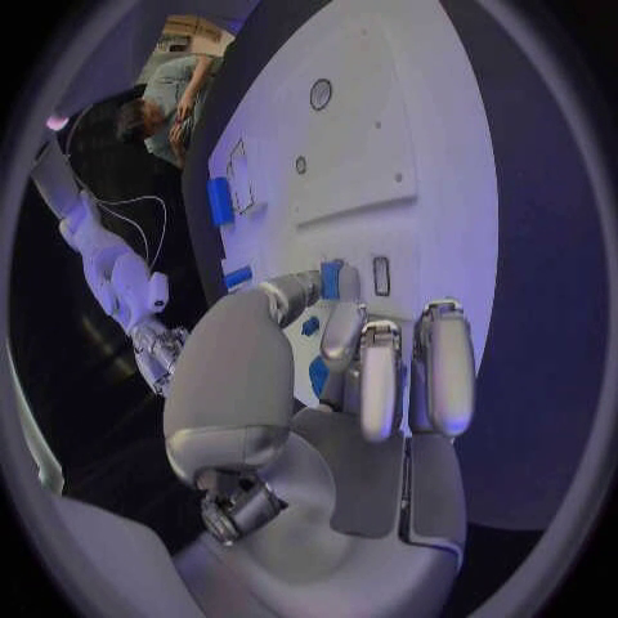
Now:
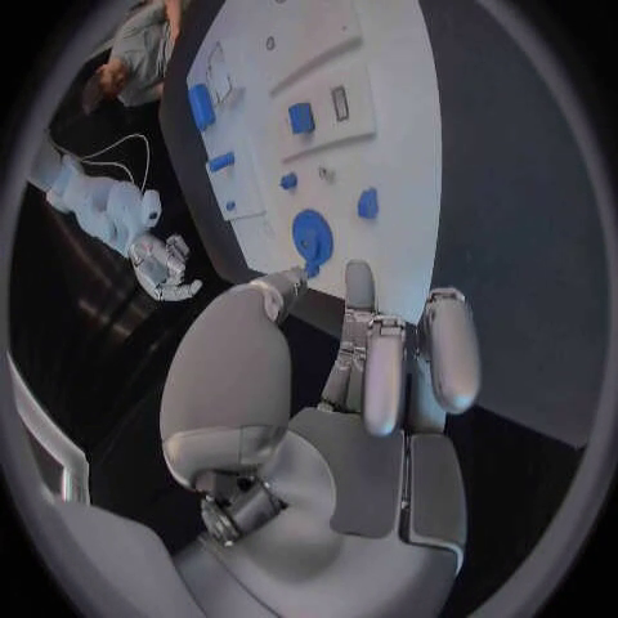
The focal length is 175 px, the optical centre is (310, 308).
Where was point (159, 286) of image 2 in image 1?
[159, 381]
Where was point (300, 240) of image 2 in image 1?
[319, 387]
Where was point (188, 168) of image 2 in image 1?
[204, 251]
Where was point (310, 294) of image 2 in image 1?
hidden
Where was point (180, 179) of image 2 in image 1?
[196, 256]
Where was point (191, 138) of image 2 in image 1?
[209, 225]
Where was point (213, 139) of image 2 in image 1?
[230, 242]
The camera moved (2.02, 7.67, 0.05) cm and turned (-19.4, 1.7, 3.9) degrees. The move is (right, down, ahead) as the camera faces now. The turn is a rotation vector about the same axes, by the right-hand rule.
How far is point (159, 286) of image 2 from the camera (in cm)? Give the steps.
Same point in image 1: (159, 381)
Lens distortion: too large to triangulate
Depth by eye: about 26.9 cm
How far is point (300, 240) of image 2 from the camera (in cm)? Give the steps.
Same point in image 1: (319, 387)
Lens distortion: too large to triangulate
Depth by eye: about 22.5 cm
